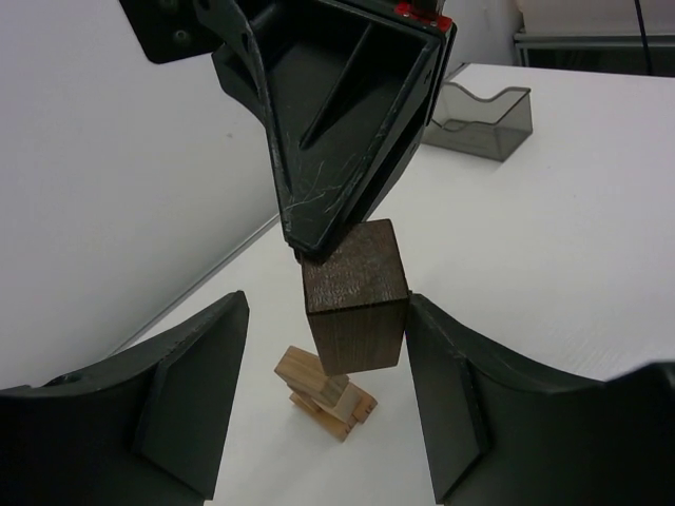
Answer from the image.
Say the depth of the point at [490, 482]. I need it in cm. 7.1 cm.
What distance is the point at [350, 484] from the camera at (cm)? Maybe 35.8 cm.
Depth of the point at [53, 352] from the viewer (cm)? Estimated at 63.4 cm.
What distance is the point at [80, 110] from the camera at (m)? It's about 0.538 m away.
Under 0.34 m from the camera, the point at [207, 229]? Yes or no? no
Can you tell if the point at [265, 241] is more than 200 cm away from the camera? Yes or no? no
